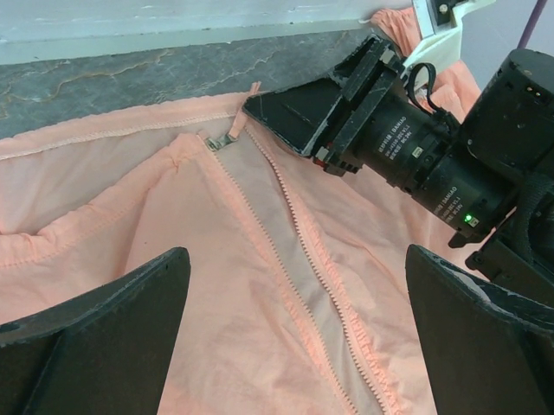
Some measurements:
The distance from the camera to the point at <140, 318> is 11 cm.
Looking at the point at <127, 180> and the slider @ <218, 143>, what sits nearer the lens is the point at <127, 180>.
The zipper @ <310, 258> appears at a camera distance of 32 cm.
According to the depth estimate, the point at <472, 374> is 9 cm from the camera.
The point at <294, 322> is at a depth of 29 cm.
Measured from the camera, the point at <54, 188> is 25 cm away.
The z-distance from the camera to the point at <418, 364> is 31 cm.
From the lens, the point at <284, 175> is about 34 cm away.
